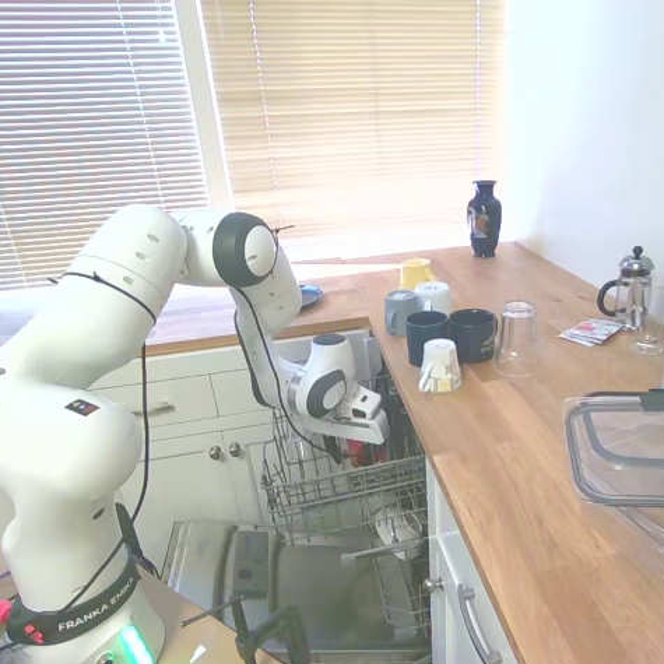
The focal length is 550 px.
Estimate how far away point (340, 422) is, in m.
1.201
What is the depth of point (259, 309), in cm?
87.9
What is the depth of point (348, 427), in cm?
119.5
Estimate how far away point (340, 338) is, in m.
1.099
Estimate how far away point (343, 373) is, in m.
1.078
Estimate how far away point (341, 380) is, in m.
1.066
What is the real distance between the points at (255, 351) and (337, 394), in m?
0.177
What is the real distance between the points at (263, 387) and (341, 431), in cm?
23.0
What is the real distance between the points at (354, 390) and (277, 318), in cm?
31.5
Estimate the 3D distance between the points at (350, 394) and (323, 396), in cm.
12.1
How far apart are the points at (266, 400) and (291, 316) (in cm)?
24.3
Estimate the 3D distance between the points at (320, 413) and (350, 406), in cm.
11.0
